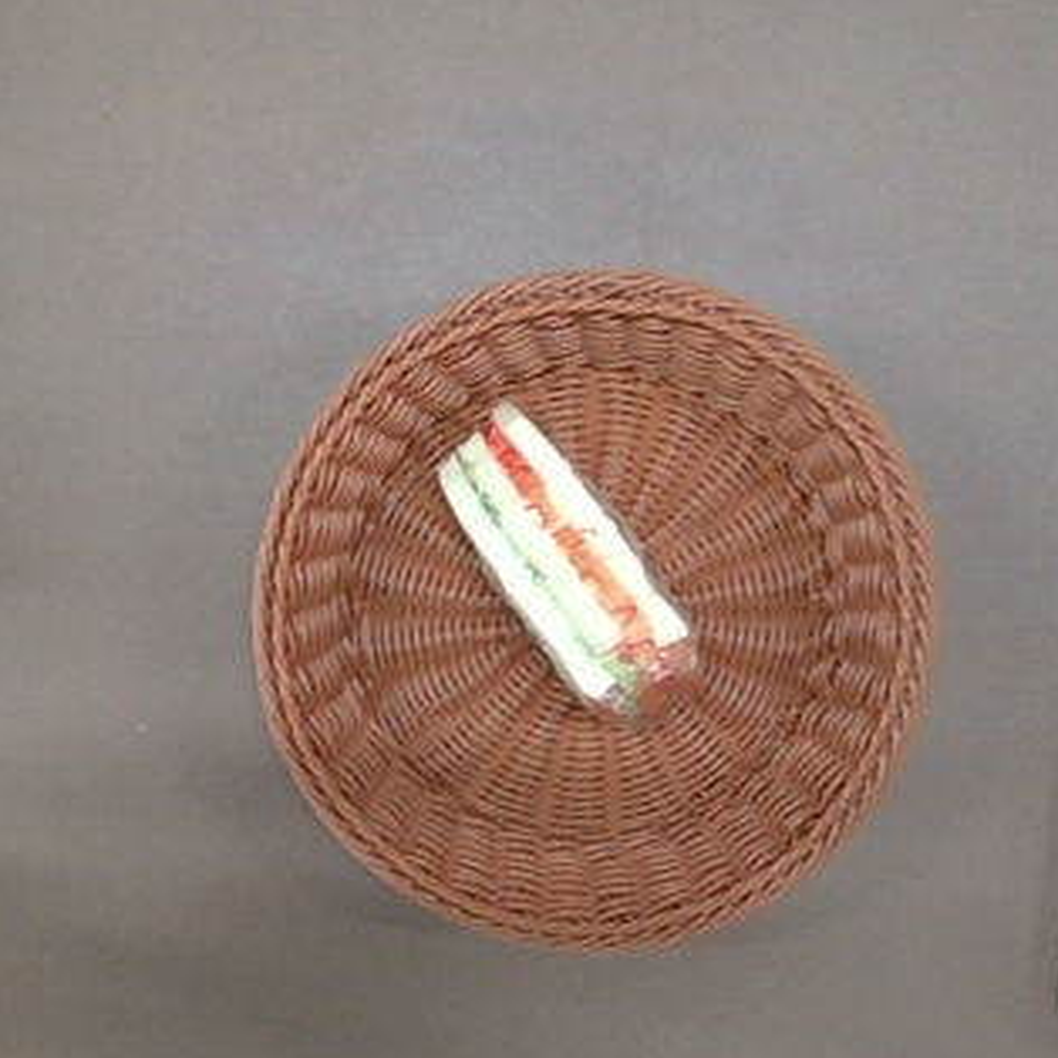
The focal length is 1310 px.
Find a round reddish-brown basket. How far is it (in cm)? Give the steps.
Location: (537, 817)
Opposite edges: (257, 611), (935, 611)
Apparent size = 935 - 257 = 678 px
True size ≈ 29.1 cm
Depth = focal length * true size / apparent size = 1310 * 29.1 / 678 = 56.2 cm
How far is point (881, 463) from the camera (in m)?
0.545
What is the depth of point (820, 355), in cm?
54.0
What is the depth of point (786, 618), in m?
0.602
